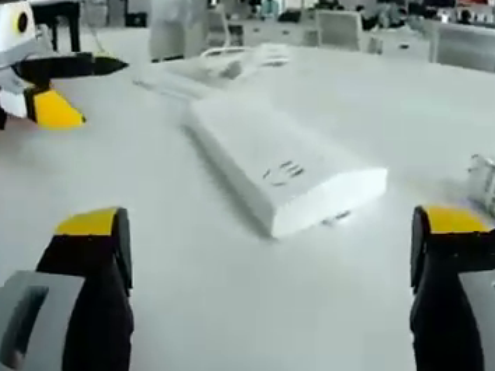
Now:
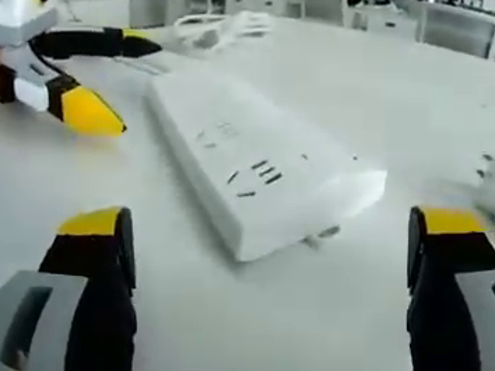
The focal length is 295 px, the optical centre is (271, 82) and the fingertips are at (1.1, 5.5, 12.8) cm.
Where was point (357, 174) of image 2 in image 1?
[360, 171]
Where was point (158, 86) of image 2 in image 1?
[195, 112]
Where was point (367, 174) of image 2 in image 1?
[370, 172]
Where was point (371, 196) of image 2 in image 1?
[374, 190]
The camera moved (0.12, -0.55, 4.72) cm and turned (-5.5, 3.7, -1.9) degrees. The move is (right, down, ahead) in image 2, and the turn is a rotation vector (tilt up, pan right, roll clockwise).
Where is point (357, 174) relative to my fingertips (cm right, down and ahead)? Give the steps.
Same point in image 1: (360, 171)
Lens distortion: small
Corrected for the turn = (360, 171) rotated by (5.5, -3.7, 1.9) degrees = (335, 142)
Shift in y = 142 - 174 = -32 px
Pixels from centre = 142 - 82 = 60 px
Depth = (focal length * move down - pixels from centre * move ahead) / shift = (295 * (-0.55) - 60 * 4.72) / (-32) = (-162.25 - 283.2) / (-32) = -445.45 / (-32) = 13.9 cm
Right of the camera: about 4.3 cm
Down from the camera: about 4.6 cm
Offset = (right, down, depth) - fingertips = (4.3, 4.6, 13.9) - (1.1, 5.5, 12.8) = (3.2, -0.9, 1.1) cm
Between the fingers? maybe
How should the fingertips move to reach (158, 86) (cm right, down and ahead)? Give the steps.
Same point in image 1: (195, 112)
Lens distortion: too large to triangulate
Depth by eye: about 25.5 cm
Right of the camera: about -10.2 cm
Down from the camera: about 0.3 cm
Offset = (right, down, depth) - fingertips = (-10.2, 0.3, 25.5) - (1.1, 5.5, 12.8) = (-11.3, -5.2, 12.7) cm
Between the fingers? no
